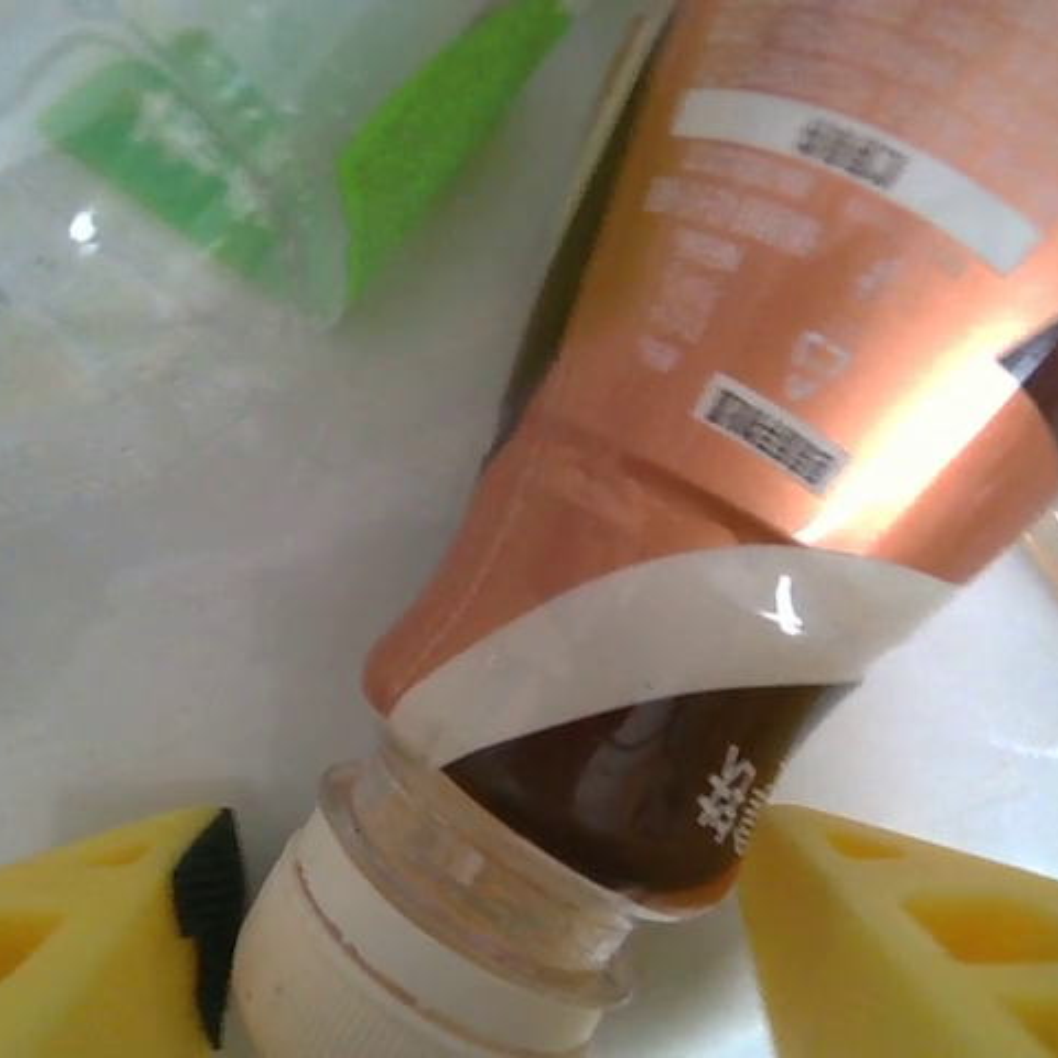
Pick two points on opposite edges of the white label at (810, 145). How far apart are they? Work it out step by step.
Real size: about 2.5 cm
Edge pixels: (685, 92), (1036, 241)
Apparent size = sqrt((1036 - 685)^2 + (241 - 92)^2) = 381 px
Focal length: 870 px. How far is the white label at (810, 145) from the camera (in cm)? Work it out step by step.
Depth = focal length * real size / apparent size = 870 * 2.5 / 381 = 5.7 cm
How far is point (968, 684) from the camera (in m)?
0.105
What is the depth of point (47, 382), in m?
0.096
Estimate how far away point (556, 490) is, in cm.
6.7
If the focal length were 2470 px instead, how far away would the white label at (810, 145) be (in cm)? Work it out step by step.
Depth = focal length * real size / apparent size = 2470 * 2.5 / 381 = 16.2 cm
